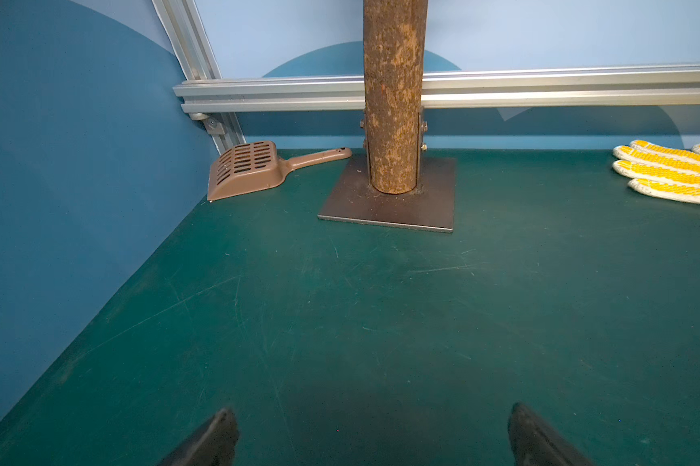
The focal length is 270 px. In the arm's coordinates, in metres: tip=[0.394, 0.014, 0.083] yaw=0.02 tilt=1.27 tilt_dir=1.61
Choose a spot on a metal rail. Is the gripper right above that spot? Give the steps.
Metal rail: pixel (626, 80)
Spot straight below the gripper: (382, 452)
Gap right in the picture ≈ 0.280 m
Gap up in the picture ≈ 0.297 m
Picture right, in the arm's axes = (cos(yaw), sin(yaw)) = (cos(0.02), sin(0.02)) = (1.000, 0.020)
Picture up, in the arm's axes = (-sin(yaw), cos(yaw)) = (-0.020, 1.000)
Move = gap right × picture right + gap up × picture up = 0.280 × (1.000, 0.020) + 0.297 × (-0.020, 1.000) = (0.274, 0.303) m
Target = tip + move = (0.394, 0.014) + (0.274, 0.303) = (0.668, 0.317) m
Length of the move = √(0.274² + 0.303²) = 0.409 m
Lined up (within 0.02 m)? 0.409 ≥ 0.02, so no
